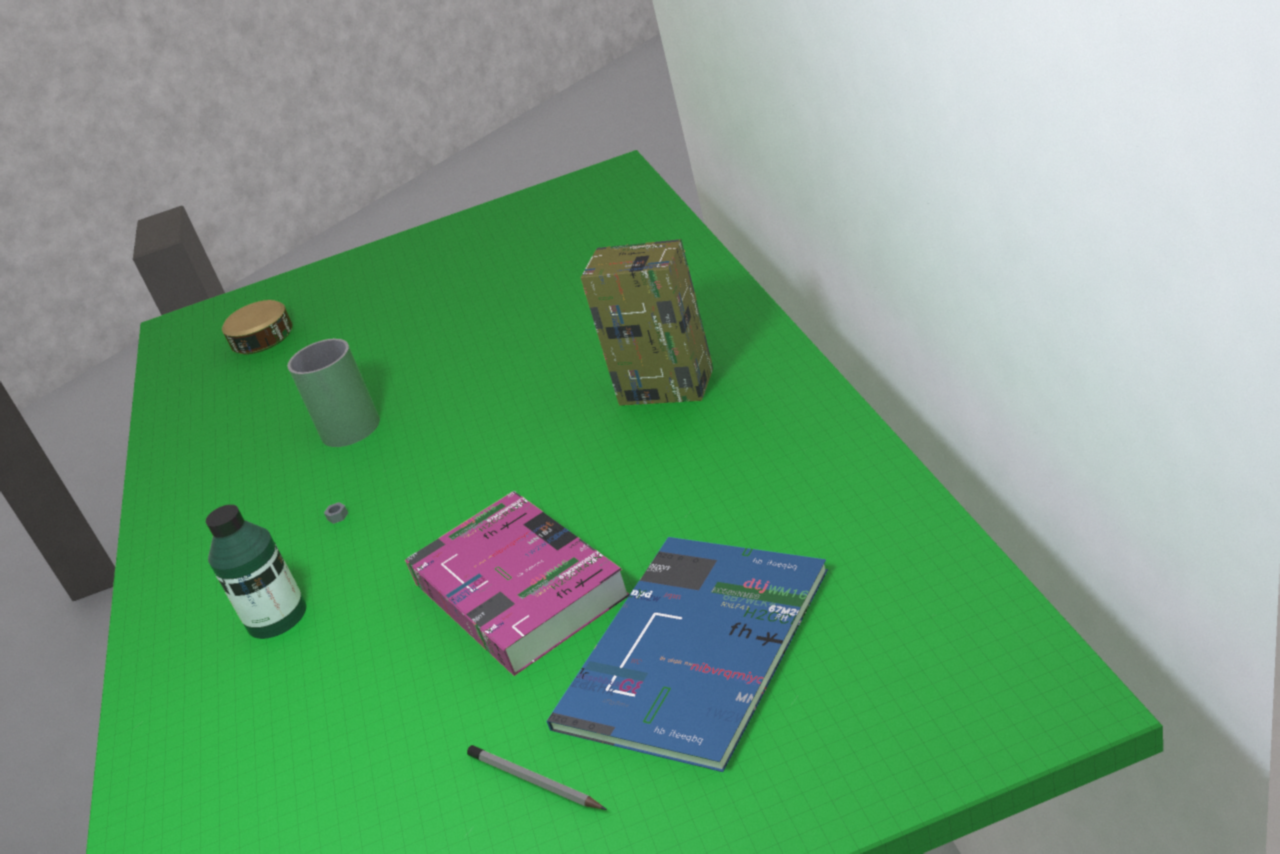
| farther target (the box @ <648, 322>, the can @ <257, 327>) | The can |
| the nut @ <336, 513> camera depth | 129cm |
| closer to viewer pixel <532, 539> vs the pencil @ <533, 777> | The pencil @ <533, 777> |
| pixel <491, 501> distance to camera | 126cm |
